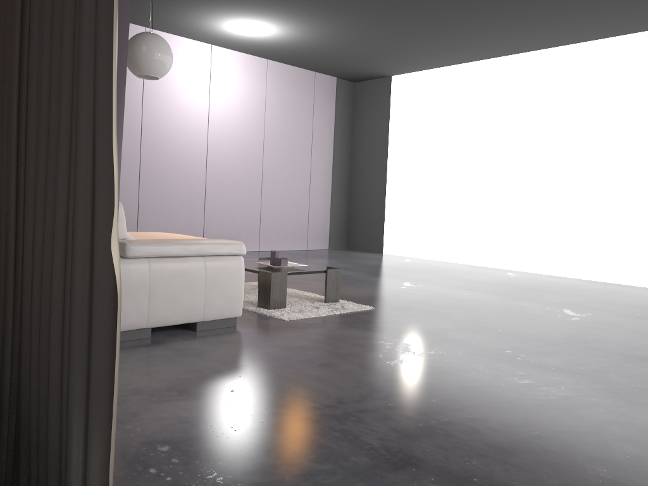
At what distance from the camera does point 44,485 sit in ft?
3.93

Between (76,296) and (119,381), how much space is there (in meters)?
1.48

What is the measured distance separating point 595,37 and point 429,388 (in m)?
6.05

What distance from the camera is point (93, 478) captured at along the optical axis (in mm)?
972

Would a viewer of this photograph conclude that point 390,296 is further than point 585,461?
Yes

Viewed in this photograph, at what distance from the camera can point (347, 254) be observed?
898 cm

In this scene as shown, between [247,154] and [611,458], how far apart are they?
7.25 meters

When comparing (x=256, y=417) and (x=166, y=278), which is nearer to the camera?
(x=256, y=417)

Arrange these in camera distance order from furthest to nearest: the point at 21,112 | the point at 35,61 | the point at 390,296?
the point at 390,296 → the point at 21,112 → the point at 35,61

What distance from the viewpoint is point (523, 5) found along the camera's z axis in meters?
5.95

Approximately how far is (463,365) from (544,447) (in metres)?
0.96

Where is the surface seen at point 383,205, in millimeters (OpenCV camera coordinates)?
(1006, -169, 9532)

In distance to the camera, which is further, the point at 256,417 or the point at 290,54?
the point at 290,54

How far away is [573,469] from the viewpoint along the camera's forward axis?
1744 mm

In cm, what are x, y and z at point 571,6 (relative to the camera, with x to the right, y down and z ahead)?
(261, -221, 591)

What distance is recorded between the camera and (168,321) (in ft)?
10.4

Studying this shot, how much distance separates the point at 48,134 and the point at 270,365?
5.88 ft

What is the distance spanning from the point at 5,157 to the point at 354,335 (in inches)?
92.6

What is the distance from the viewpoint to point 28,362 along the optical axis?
1.31 m

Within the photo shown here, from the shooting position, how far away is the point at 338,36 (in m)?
7.36

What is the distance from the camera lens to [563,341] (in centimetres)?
352

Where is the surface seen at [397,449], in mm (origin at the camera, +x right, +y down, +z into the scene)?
(241, 765, 1830)

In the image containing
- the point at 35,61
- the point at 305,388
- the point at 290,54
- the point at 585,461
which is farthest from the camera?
the point at 290,54
